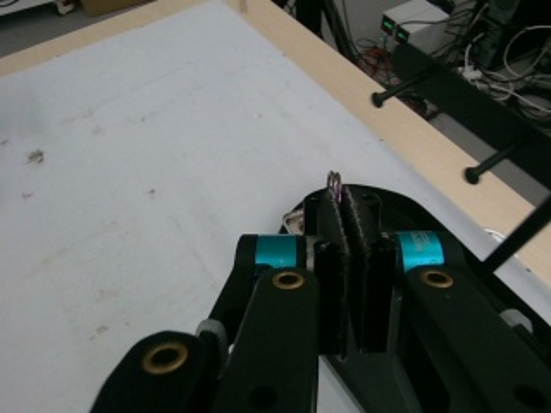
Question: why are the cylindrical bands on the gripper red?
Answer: They aren't red, they're teal blue

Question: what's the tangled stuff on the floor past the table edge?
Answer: Cables

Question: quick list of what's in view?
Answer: Gripper, table, white surface, cables, small metal ring

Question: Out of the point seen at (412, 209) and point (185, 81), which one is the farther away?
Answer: Point (185, 81).

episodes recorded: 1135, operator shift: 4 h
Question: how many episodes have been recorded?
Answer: 1135 episodes have been recorded.

